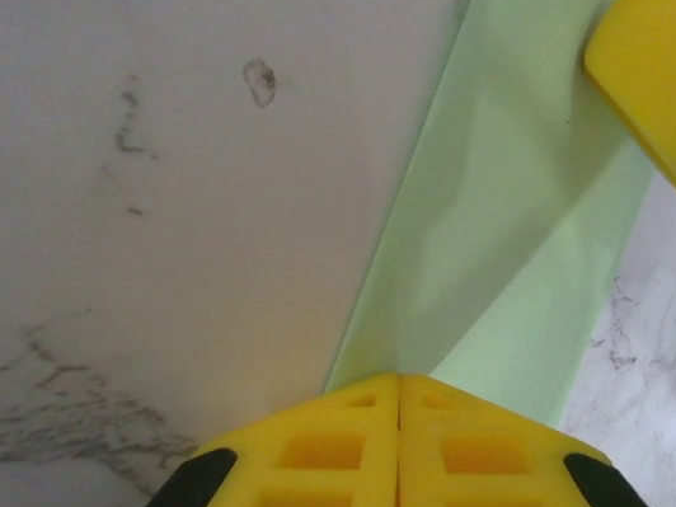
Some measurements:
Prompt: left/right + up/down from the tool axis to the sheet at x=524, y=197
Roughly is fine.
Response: That's 2 cm to the right and 3 cm up.

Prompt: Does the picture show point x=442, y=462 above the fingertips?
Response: No.

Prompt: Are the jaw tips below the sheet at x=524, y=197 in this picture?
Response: Yes.

